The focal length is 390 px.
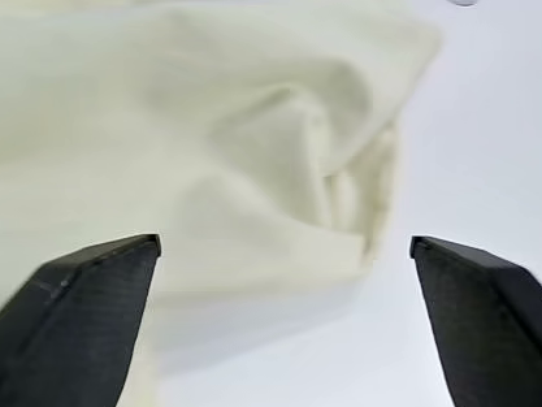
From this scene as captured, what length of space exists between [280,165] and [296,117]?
0.082 ft

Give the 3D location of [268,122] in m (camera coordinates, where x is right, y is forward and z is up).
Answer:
(-0.001, 0.192, 0.039)

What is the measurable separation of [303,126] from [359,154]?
0.041 meters

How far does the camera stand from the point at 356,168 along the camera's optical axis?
213 mm

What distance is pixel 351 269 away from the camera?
0.619 feet

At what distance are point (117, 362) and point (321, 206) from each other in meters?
0.127

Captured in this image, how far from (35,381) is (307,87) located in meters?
0.175

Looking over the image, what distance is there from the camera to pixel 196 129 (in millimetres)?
185

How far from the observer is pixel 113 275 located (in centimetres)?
8.1

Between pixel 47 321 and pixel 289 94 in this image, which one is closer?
pixel 47 321

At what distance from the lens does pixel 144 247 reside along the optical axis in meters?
0.097

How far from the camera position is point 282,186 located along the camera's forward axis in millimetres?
189

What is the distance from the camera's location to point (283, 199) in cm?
18.9

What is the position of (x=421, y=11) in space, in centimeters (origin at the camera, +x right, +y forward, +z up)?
(10.7, 28.0, 13.6)

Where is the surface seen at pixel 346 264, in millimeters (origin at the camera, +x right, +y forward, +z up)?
(36, 187, -30)

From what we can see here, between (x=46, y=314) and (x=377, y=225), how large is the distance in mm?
168

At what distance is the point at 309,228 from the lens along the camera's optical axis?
182 millimetres

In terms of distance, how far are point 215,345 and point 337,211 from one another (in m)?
0.087

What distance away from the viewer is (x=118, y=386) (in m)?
0.083
